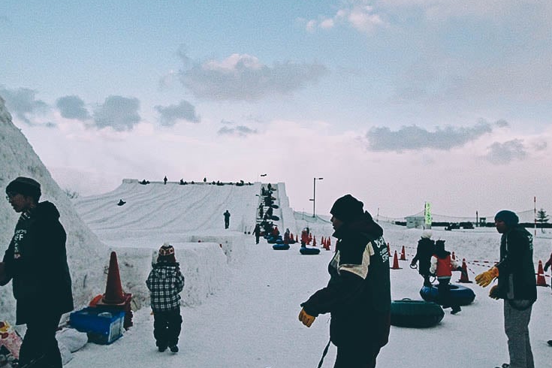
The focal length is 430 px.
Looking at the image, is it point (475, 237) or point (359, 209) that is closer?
point (359, 209)

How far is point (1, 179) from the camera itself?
6.13 meters

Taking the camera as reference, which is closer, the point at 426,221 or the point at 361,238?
the point at 361,238

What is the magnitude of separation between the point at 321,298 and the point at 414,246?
29.7 meters

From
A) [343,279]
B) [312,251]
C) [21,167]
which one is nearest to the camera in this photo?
[343,279]

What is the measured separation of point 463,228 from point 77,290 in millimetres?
37097

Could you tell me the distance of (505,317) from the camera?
5359 millimetres

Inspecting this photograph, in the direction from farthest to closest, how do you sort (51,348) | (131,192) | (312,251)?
(131,192) → (312,251) → (51,348)

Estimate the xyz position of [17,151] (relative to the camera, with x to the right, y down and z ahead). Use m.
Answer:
(-4.06, -0.50, 6.86)

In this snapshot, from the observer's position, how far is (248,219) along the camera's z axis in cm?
3972

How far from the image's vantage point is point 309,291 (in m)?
12.1

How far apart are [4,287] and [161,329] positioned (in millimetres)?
2125

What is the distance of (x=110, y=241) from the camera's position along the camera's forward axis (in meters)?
13.3

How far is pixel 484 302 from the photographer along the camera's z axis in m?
10.7

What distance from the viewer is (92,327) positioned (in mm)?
6551

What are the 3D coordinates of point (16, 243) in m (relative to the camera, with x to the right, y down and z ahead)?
(-2.35, 0.55, 3.92)

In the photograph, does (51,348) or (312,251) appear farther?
(312,251)

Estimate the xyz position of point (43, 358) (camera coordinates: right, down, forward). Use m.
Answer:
(-2.13, 1.61, 3.89)

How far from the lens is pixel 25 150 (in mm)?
7105

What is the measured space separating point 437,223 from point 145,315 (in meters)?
40.7

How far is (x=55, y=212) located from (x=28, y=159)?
3667mm

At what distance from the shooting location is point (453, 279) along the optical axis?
48.9ft

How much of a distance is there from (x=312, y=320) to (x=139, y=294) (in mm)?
6144
